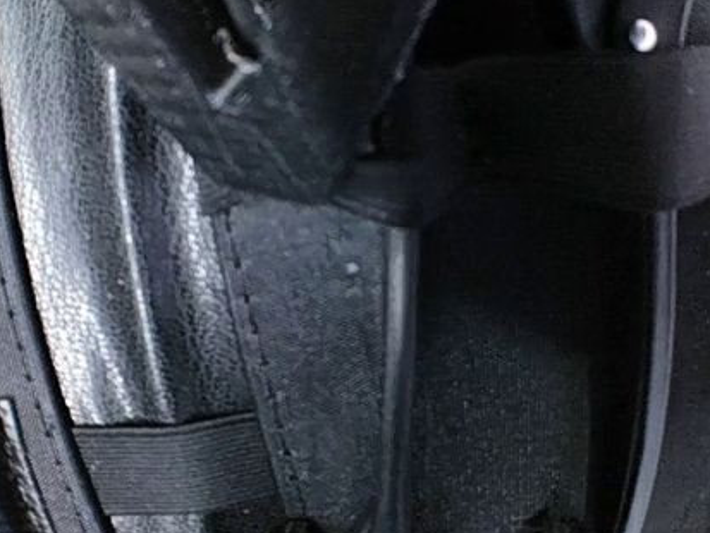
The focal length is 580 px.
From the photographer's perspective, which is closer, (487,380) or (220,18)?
(220,18)

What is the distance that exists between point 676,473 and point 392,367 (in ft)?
0.204

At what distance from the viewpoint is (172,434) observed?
0.085 m

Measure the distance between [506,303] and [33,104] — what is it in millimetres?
75

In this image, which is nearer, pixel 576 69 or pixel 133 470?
pixel 576 69

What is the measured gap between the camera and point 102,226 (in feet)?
0.254

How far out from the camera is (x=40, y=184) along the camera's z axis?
0.248 feet

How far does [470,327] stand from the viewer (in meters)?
0.084

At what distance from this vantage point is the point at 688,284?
0.085 metres

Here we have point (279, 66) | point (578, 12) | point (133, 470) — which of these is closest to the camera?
point (279, 66)

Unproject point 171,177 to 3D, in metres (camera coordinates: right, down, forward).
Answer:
(-0.026, -0.012, 0.078)

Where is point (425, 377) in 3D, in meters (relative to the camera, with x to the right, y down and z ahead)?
(0.010, 0.016, 0.085)

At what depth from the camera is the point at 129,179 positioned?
77mm

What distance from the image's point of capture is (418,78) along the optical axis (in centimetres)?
6.3

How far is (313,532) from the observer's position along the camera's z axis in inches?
3.41

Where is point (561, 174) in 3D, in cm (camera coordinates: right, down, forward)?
(2.4, -1.1, 6.4)

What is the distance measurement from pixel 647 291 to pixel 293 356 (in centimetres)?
5.5

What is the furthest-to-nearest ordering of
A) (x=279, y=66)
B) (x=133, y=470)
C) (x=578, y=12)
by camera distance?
(x=133, y=470) > (x=578, y=12) > (x=279, y=66)

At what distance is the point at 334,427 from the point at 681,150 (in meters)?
0.059

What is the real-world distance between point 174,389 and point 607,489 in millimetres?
75

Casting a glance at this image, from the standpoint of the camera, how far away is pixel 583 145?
0.202 ft

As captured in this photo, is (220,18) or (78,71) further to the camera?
(78,71)

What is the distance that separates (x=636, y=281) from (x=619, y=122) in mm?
36
